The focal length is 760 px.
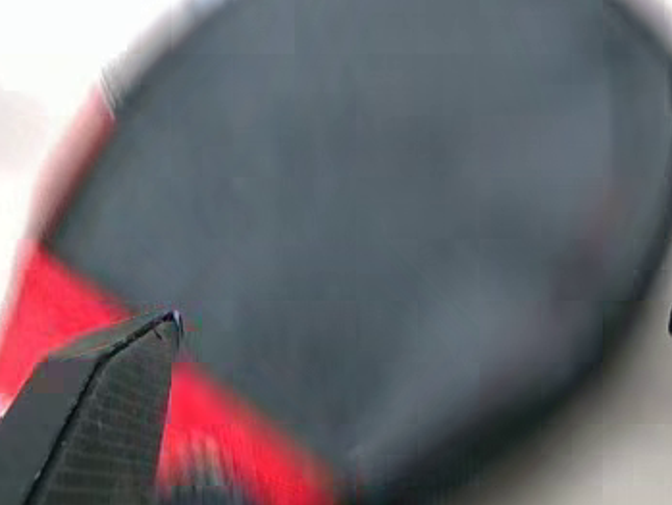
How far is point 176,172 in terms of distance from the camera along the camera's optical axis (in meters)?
0.203

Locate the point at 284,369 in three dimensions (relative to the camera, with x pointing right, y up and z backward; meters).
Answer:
(-0.011, -0.025, -0.164)

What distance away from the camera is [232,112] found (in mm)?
208

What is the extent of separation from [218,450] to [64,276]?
0.221 ft

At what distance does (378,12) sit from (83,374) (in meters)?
0.156

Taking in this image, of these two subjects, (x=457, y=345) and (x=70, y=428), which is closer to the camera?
(x=70, y=428)

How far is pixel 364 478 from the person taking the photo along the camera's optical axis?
0.480ft

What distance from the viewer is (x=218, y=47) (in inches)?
8.65

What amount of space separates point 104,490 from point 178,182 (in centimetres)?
13.5

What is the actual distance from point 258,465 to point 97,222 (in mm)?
84

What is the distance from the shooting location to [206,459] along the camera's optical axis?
0.160 meters

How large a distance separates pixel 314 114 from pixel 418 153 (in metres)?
0.032

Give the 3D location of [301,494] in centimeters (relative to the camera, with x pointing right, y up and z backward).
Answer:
(-0.7, -4.8, -14.8)

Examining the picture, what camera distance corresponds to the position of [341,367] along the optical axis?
0.527ft

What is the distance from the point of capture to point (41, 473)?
0.208 ft

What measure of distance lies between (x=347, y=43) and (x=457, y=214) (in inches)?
2.51

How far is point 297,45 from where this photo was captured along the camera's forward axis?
0.210 meters

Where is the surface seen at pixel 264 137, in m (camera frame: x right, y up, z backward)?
(-0.019, 0.030, -0.201)

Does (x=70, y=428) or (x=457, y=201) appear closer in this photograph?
(x=70, y=428)

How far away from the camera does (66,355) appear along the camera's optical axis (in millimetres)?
80

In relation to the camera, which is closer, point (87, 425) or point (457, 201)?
point (87, 425)
